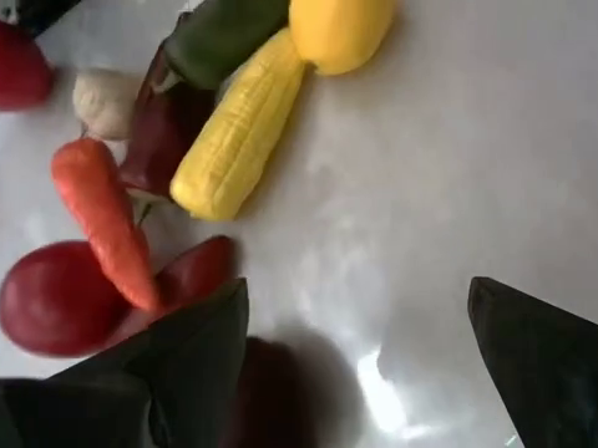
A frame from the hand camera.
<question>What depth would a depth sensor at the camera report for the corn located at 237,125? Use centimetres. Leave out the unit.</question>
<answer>21.1</answer>
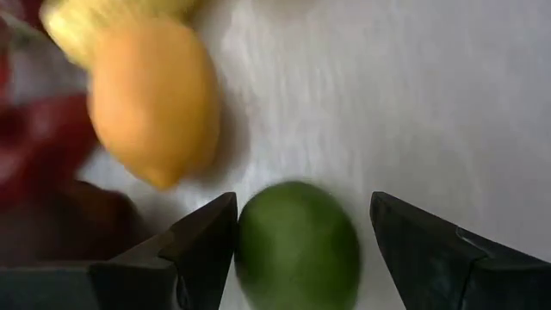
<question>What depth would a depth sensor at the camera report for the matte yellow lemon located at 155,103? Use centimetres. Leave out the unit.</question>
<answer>9.8</answer>
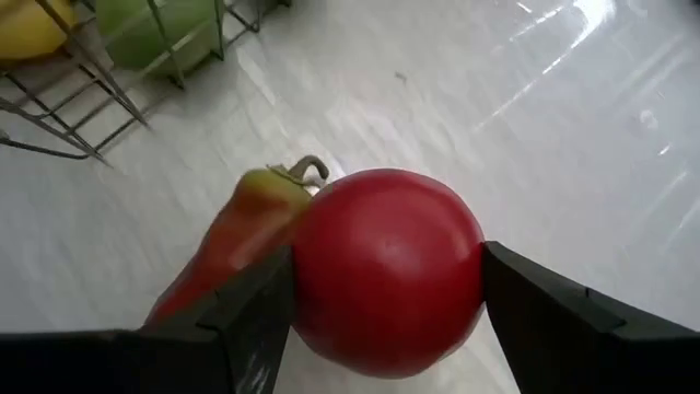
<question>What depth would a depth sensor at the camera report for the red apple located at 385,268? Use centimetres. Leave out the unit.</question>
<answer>8.9</answer>
